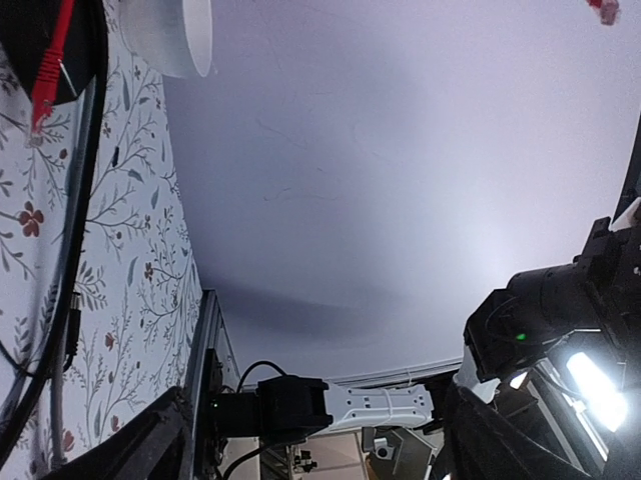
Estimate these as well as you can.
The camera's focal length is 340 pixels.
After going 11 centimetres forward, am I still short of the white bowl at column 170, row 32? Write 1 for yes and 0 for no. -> 1
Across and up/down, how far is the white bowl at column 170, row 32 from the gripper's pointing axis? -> To line the gripper up with the white bowl at column 170, row 32 in its own frame, it should move 0.108 metres left and 0.133 metres up.
